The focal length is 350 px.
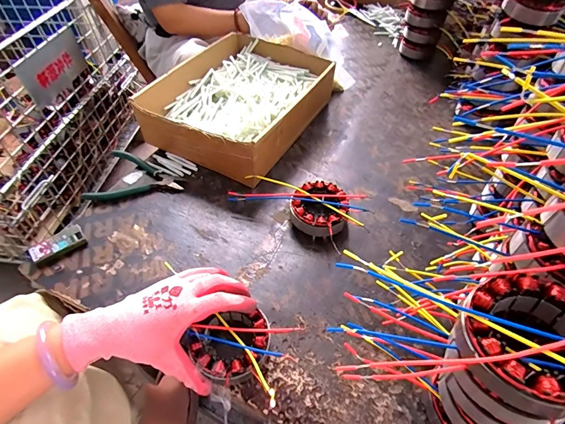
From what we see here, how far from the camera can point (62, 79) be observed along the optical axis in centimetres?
97.3

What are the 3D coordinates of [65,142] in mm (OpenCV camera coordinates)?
(-636, -204, 1013)

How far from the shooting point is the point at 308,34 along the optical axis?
2.376 ft

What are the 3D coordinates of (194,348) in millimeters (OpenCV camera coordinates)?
(-93, 143, 363)

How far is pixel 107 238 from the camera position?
1.603 feet

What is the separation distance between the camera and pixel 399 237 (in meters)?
0.51

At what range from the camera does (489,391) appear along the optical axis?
0.774 ft

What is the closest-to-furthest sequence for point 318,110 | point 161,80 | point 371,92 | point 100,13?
point 161,80 < point 318,110 < point 371,92 < point 100,13

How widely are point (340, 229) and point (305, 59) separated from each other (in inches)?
15.32

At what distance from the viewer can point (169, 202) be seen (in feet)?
1.76

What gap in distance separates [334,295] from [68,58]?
1011 mm

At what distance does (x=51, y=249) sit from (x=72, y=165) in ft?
2.33

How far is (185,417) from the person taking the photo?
2.221 ft

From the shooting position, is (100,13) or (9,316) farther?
(100,13)

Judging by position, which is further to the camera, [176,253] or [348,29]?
[348,29]

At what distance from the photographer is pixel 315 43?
0.73 meters

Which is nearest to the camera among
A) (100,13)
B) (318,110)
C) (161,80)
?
(161,80)

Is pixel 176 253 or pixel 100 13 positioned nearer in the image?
pixel 176 253

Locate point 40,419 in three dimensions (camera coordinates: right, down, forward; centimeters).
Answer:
(-24.4, 21.0, 34.8)

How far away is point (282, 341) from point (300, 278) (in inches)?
3.48

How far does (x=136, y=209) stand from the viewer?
0.53m

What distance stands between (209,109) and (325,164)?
23.5cm

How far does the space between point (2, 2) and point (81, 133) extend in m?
0.59
